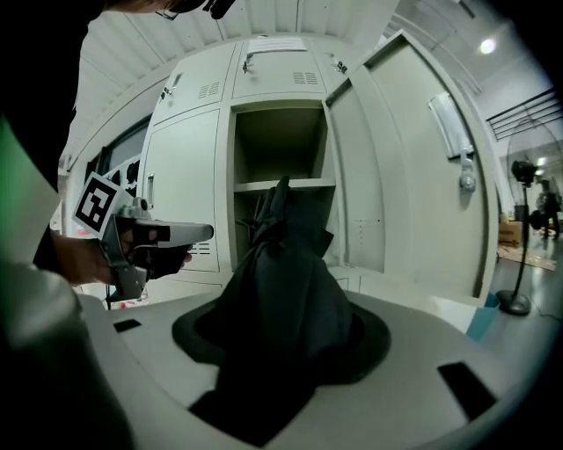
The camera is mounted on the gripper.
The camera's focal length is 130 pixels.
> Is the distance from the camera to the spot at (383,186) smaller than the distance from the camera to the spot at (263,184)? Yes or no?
yes
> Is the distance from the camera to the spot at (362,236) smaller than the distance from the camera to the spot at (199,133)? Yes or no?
yes
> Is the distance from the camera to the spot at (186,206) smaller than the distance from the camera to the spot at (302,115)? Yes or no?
yes
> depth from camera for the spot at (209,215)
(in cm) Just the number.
27
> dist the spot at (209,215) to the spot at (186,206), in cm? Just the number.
7
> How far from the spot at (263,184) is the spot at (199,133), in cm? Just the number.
22
